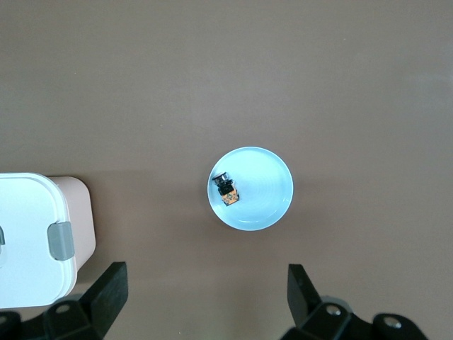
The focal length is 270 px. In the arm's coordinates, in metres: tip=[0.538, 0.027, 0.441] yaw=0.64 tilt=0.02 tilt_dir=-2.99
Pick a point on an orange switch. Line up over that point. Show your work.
Orange switch: pixel (227, 190)
Going straight down, the gripper lands at: (225, 178)
Gap right in the picture ≈ 0.004 m
Gap up in the picture ≈ -0.025 m
Picture right, in the arm's axes = (cos(yaw), sin(yaw)) = (cos(0.64), sin(0.64)) = (0.802, 0.597)
Picture up, in the arm's axes = (-sin(yaw), cos(yaw)) = (-0.597, 0.802)
Move = gap right · picture right + gap up · picture up = 0.004 · (0.802, 0.597) + (-0.025) · (-0.597, 0.802) = (0.018, -0.018) m
Goal = tip + move = (0.538, 0.027) + (0.018, -0.018) = (0.556, 0.009) m
Distance to move = √(0.018² + (-0.018)²) = 0.025 m
Already lined up (within 0.02 m)? 0.025 ≥ 0.02, so no
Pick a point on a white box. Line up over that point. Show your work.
White box: pixel (28, 234)
Going straight down, the gripper lands at: (225, 178)
Gap right in the picture ≈ -0.332 m
Gap up in the picture ≈ -0.072 m
Picture right, in the arm's axes = (cos(yaw), sin(yaw)) = (cos(0.64), sin(0.64)) = (0.802, 0.597)
Picture up, in the arm's axes = (-sin(yaw), cos(yaw)) = (-0.597, 0.802)
Move = gap right · picture right + gap up · picture up = -0.332 · (0.802, 0.597) + (-0.072) · (-0.597, 0.802) = (-0.223, -0.256) m
Goal = tip + move = (0.538, 0.027) + (-0.223, -0.256) = (0.315, -0.229) m
Distance to move = √((-0.223)² + (-0.256)²) = 0.340 m
Already lined up (within 0.02 m)? 0.340 ≥ 0.02, so no
